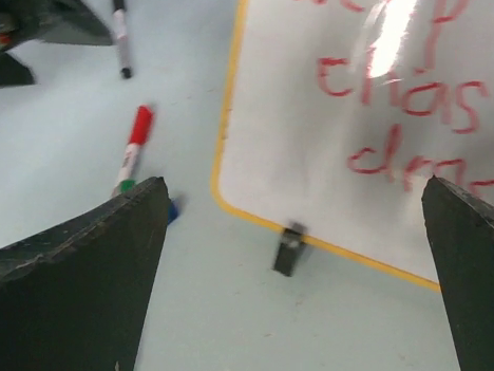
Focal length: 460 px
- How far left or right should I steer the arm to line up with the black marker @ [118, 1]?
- It comes to 20.2 cm left.
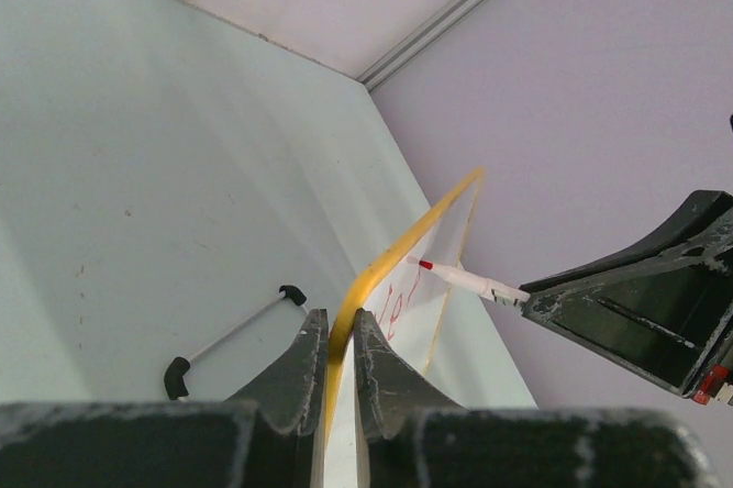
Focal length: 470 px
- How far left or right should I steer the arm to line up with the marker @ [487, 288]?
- It comes to 7.1 cm right.
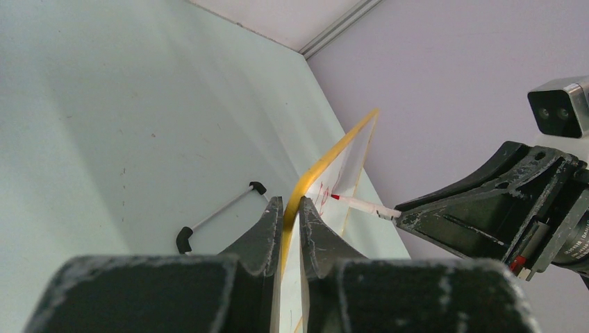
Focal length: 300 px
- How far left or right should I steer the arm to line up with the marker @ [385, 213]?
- It comes to 7.3 cm right.
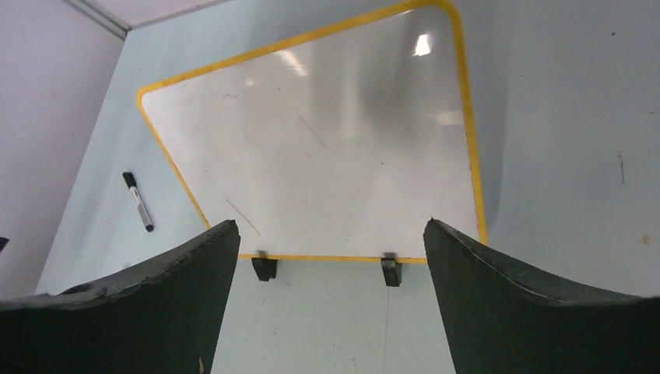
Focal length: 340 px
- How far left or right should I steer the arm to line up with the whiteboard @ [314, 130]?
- It comes to 1.4 cm left.
